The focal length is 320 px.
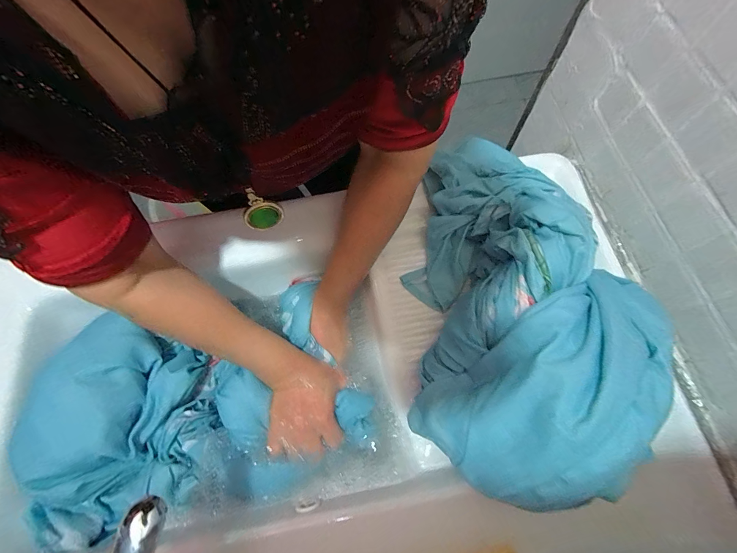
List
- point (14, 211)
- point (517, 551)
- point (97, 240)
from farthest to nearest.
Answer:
1. point (517, 551)
2. point (97, 240)
3. point (14, 211)

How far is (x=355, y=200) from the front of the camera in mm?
355

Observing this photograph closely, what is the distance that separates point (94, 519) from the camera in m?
0.367

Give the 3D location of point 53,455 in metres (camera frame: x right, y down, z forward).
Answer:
(-0.337, 0.191, 0.342)

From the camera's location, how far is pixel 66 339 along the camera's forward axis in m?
0.452

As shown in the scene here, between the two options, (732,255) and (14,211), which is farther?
(732,255)

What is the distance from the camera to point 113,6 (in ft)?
0.522

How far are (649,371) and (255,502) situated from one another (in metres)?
0.418

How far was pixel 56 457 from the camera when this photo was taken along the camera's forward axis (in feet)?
1.119

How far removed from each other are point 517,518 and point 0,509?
21.91 inches

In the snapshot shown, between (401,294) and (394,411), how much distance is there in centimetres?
15.0

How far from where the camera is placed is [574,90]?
0.408m

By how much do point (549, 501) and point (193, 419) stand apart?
399 mm

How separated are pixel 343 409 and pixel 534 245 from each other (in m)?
0.288

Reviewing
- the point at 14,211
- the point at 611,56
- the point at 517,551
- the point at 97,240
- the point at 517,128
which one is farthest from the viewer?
the point at 517,128

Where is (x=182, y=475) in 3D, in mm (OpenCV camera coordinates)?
(-228, 244, 393)

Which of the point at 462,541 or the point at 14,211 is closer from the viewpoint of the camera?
the point at 14,211

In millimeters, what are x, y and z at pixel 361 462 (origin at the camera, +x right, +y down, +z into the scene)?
(-9, 224, 387)

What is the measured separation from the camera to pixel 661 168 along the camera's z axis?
0.315m

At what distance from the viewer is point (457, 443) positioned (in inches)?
12.40

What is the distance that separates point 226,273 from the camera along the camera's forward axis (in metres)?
0.448

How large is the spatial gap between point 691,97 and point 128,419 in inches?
25.76

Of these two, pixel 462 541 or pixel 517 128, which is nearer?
pixel 462 541
